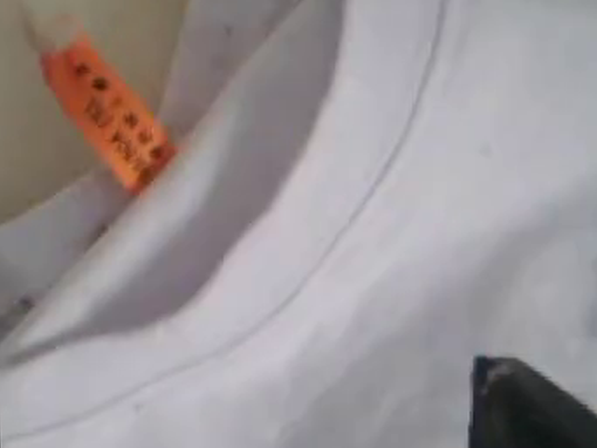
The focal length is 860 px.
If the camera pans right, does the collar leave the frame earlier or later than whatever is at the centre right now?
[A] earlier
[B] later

B

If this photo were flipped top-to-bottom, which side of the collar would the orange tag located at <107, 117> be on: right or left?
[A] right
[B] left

B

